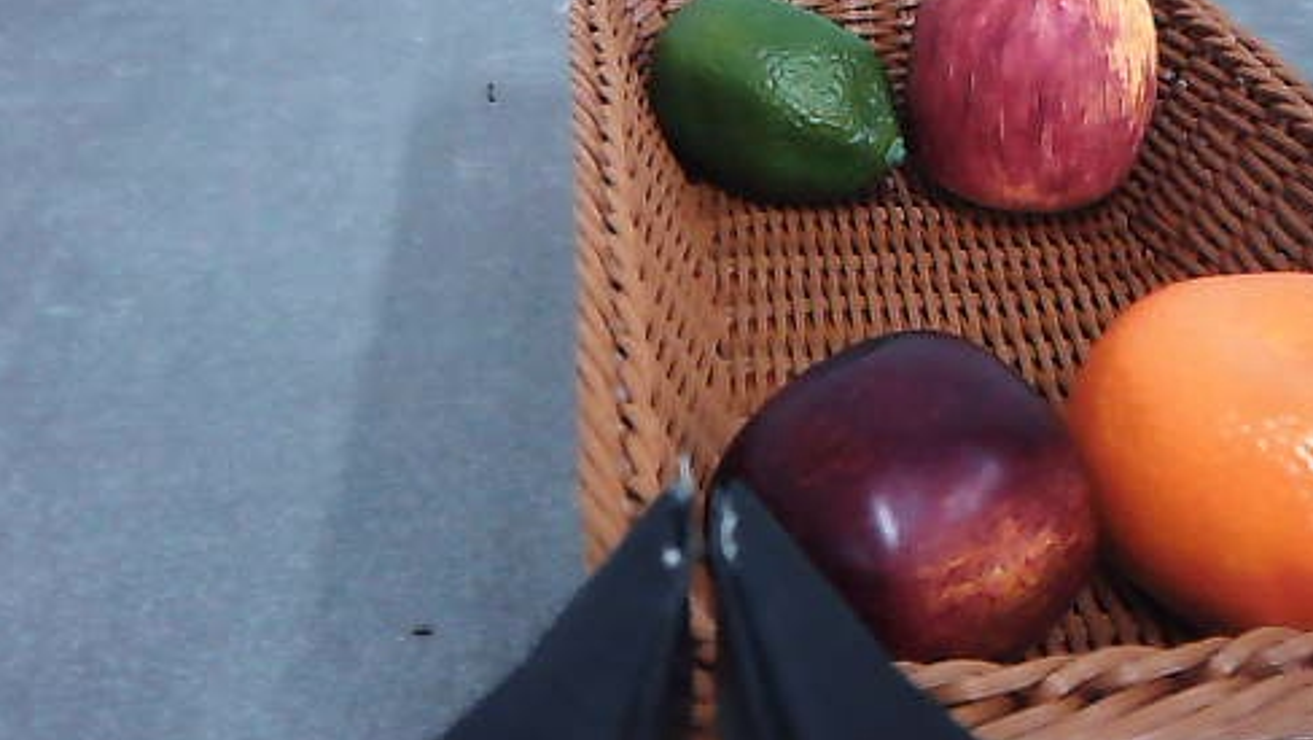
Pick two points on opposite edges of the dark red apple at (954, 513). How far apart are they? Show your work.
Actual size ≈ 5.9 cm
Opposite edges: (814, 366), (1058, 621)
Size in the image = sqrt((1058 - 814)^2 + (621 - 366)^2) = 353 px
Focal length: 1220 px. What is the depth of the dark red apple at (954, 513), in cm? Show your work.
Depth = focal length * actual size / size in the image = 1220 * 5.9 / 353 = 20.4 cm
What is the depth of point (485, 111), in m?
0.451
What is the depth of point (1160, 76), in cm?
37.6
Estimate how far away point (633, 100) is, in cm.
34.5
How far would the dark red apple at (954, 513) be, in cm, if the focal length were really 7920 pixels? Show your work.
Depth = focal length * actual size / size in the image = 7920 * 5.9 / 353 = 132.4 cm
